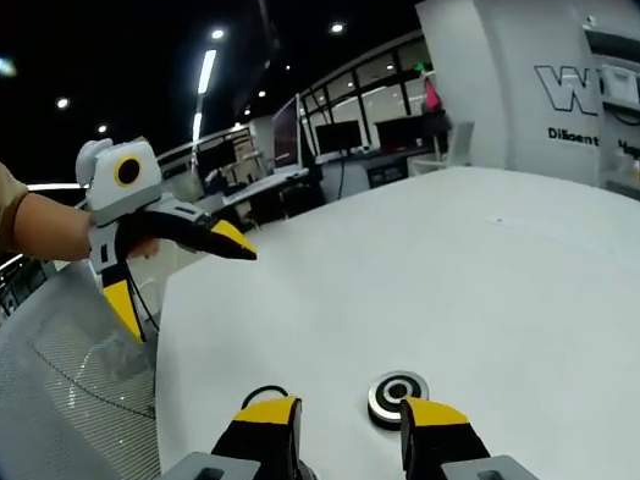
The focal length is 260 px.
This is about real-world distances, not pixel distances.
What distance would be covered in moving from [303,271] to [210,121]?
4.706 m

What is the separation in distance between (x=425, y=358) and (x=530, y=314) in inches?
4.72

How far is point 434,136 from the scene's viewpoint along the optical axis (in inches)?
78.34

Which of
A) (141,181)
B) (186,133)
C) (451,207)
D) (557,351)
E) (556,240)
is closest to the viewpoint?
(557,351)

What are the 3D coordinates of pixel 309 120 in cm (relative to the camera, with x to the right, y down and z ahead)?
(-23.5, -217.5, 433.1)

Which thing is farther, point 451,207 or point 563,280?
point 451,207

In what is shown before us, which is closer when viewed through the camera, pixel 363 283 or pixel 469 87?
pixel 363 283

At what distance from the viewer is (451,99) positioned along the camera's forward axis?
178.0cm

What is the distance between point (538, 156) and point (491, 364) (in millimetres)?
1127

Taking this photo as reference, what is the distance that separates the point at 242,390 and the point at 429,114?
7.845 ft

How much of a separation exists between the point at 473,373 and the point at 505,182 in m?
0.707

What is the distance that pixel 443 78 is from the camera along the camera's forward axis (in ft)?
5.773

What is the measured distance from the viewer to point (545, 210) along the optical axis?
15.17 inches

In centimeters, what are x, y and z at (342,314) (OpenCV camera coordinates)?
(2.4, 8.0, 26.8)

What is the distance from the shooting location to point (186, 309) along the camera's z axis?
0.371m

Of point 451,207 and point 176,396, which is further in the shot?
point 451,207

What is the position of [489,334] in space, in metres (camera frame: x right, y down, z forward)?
(0.148, 0.080, 0.180)

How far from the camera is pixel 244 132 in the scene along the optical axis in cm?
433.5

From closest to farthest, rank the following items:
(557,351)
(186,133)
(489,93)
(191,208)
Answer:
(557,351)
(191,208)
(489,93)
(186,133)

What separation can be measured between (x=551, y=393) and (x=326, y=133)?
260.6 cm

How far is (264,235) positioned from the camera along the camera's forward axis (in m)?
0.629

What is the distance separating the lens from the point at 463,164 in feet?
5.621

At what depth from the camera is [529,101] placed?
130.1cm
